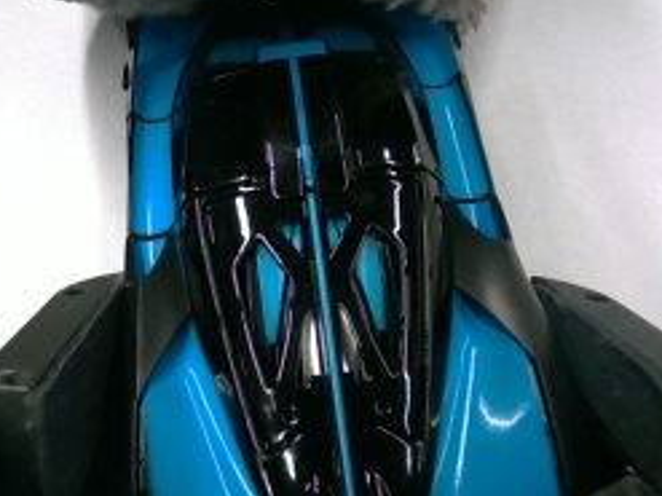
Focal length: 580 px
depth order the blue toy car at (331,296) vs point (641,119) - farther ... Point (641,119).
